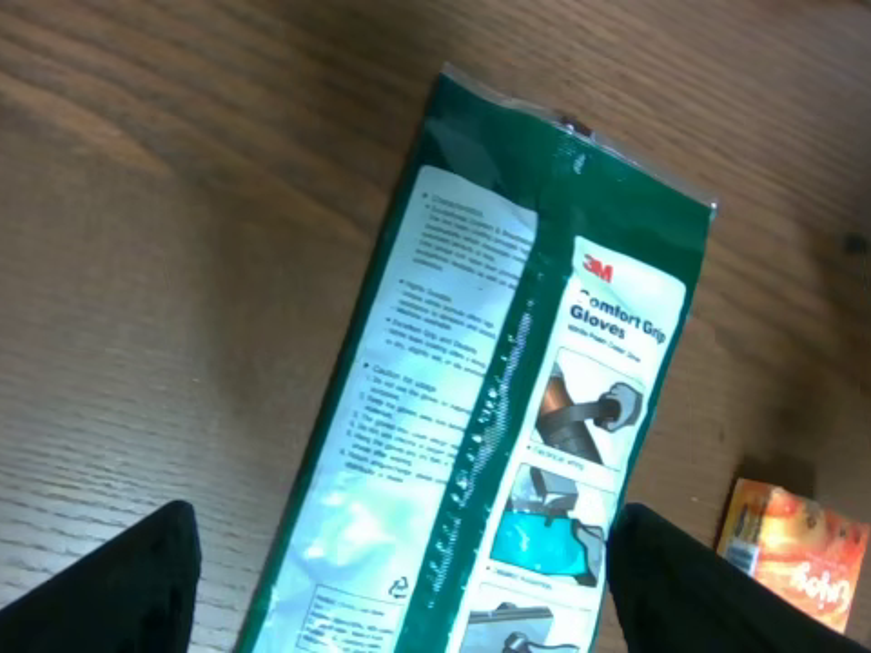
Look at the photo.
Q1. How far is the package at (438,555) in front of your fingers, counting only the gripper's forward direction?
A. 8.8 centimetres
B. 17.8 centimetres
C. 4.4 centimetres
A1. A.

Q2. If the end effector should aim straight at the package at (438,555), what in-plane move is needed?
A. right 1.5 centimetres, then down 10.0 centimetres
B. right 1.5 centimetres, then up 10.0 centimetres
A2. A.

